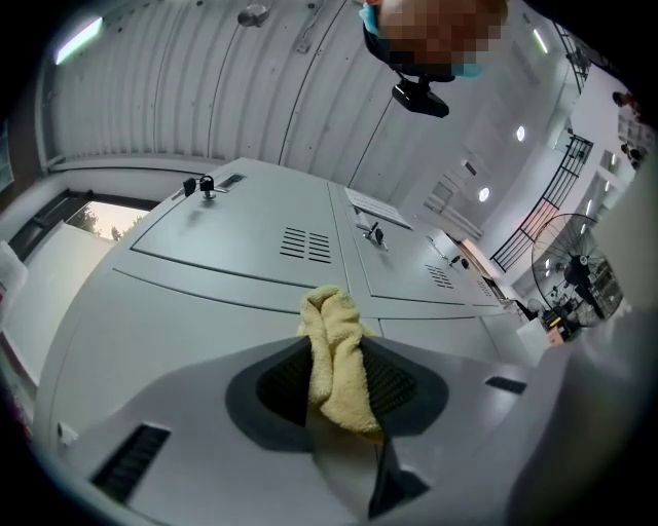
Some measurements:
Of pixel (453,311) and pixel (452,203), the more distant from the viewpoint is pixel (452,203).
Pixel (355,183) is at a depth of 1475 mm.
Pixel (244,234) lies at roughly 179 mm from the camera.
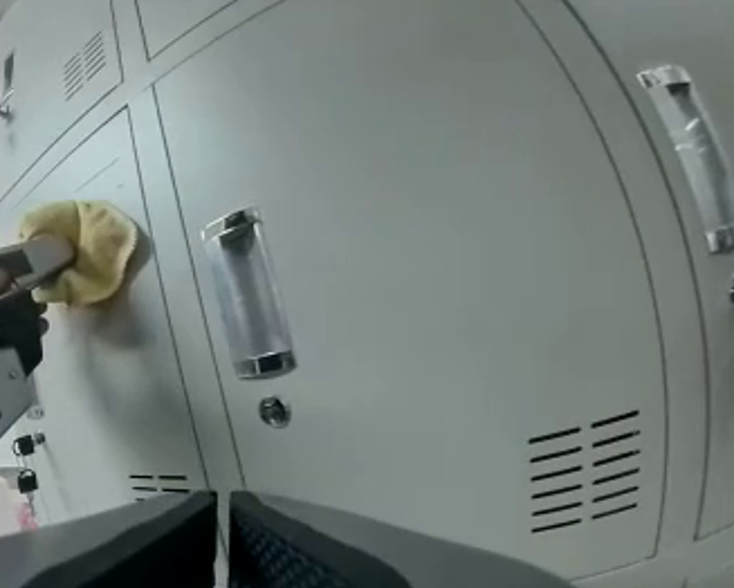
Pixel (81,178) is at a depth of 231 mm.
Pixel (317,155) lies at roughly 204 mm from the camera.
